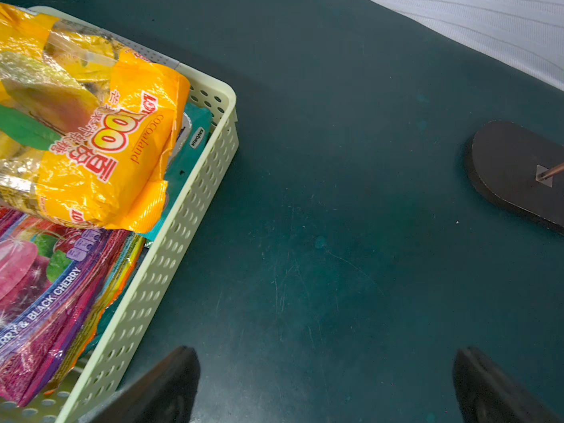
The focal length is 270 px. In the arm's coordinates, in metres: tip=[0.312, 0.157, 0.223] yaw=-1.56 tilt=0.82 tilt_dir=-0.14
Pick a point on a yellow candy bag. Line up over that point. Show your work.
Yellow candy bag: pixel (56, 112)
Spot straight below the gripper: (290, 330)
Error right in the picture: about -0.191 m
Error up in the picture: about 0.146 m
Picture right, in the arm's axes = (cos(yaw), sin(yaw)) = (cos(-1.56), sin(-1.56)) = (0.011, -1.000)
Picture up, in the arm's axes = (-sin(yaw), cos(yaw)) = (1.000, 0.011)
Move = error right * picture right + error up * picture up = -0.191 * (0.011, -1.000) + 0.146 * (1.000, 0.011) = (0.144, 0.193) m
Goal = tip + move = (0.312, 0.157) + (0.144, 0.193) = (0.456, 0.350) m
Distance to move = sqrt(0.144^2 + 0.193^2) = 0.241 m
Lined up already (within 0.02 m)? 0.241 >= 0.02, so no
